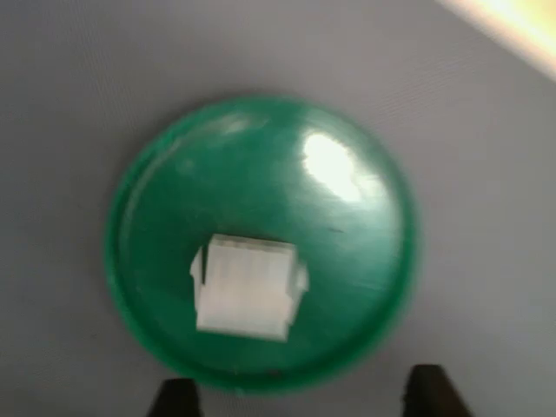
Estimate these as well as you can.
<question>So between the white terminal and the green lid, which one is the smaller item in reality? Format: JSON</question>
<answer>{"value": "white terminal"}</answer>
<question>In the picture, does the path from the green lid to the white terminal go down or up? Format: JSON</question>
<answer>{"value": "down"}</answer>
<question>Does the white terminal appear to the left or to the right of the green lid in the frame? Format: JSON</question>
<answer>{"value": "left"}</answer>
